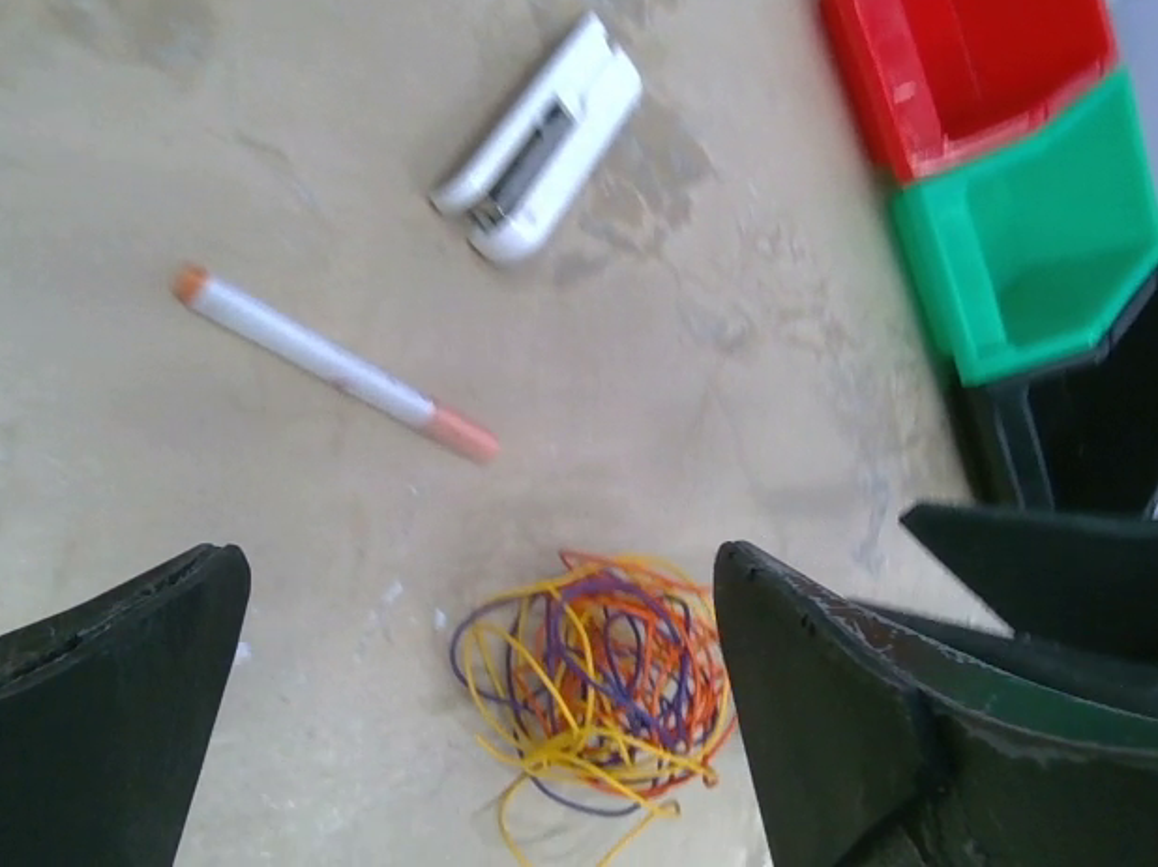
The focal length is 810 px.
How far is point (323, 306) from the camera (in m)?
0.274
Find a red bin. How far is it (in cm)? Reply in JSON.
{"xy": [971, 47], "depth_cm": 52.4}
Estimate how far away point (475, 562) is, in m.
0.304
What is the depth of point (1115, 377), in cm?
56.0
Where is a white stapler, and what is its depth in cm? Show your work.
Pixel: (514, 188)
Endpoints: (510, 110), (587, 176)
Size in the image = √((587 − 510)² + (176 − 110)²) = 101 px
Real size ≈ 3.8 cm
Depth = focal length × real size ÷ size in the image = 810 × 3.8 ÷ 101 = 30.5 cm
